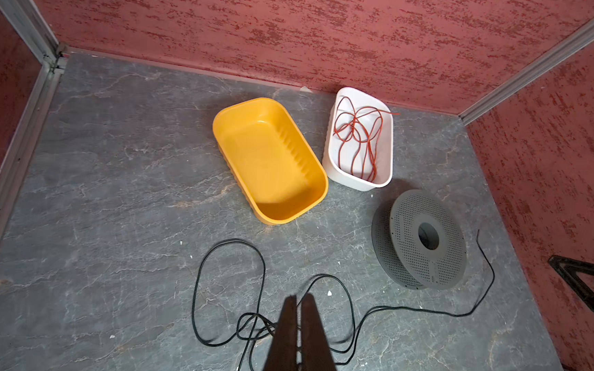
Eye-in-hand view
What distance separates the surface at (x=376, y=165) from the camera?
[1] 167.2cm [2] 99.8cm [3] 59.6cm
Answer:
[3] 59.6cm
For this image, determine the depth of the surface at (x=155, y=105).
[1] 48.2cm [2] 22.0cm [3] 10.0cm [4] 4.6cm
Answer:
[1] 48.2cm
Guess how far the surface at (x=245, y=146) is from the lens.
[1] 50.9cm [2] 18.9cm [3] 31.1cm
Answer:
[1] 50.9cm
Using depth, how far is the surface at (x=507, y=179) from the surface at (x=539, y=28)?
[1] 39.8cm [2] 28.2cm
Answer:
[1] 39.8cm
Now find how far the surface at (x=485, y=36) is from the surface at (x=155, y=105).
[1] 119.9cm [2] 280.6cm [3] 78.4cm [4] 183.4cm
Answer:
[3] 78.4cm
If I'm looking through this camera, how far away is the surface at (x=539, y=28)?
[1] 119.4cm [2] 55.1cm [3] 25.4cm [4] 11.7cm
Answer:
[2] 55.1cm
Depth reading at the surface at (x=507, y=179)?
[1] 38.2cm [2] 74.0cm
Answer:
[2] 74.0cm
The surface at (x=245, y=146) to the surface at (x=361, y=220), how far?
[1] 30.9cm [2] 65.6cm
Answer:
[1] 30.9cm
